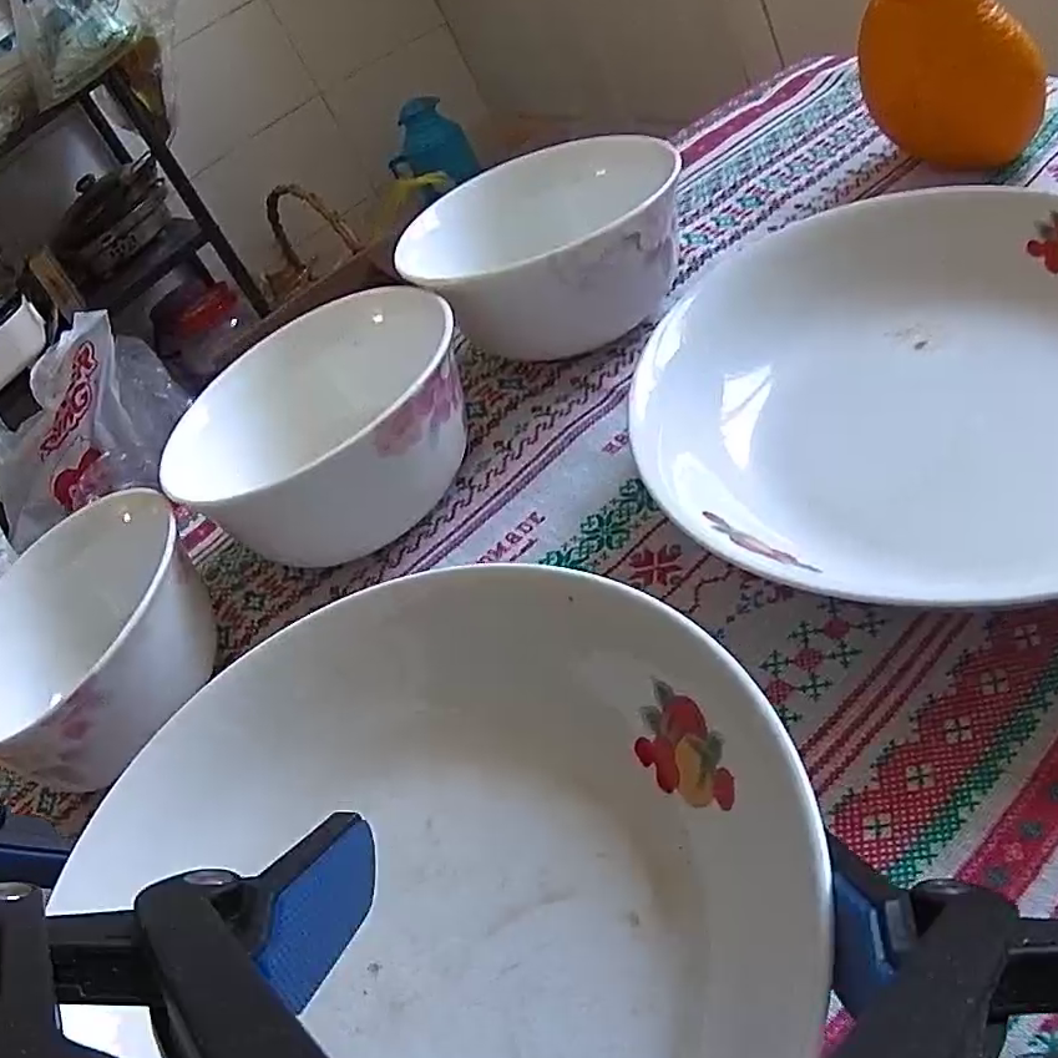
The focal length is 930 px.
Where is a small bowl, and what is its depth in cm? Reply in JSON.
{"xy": [370, 434], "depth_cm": 25.7}
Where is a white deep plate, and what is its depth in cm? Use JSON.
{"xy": [882, 406], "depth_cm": 26.3}
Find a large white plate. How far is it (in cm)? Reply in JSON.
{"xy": [585, 800], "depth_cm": 16.6}
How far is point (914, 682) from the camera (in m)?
0.205
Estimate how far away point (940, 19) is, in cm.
28.6
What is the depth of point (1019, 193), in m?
0.258
